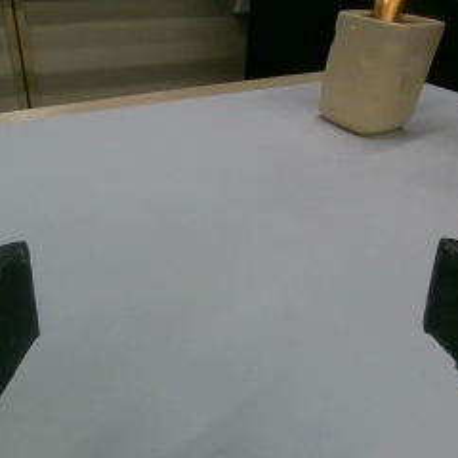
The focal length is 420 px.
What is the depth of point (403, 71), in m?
0.393
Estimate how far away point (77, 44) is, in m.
1.443
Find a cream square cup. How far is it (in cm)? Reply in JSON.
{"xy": [380, 52], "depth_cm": 38.4}
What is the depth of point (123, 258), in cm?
24.7
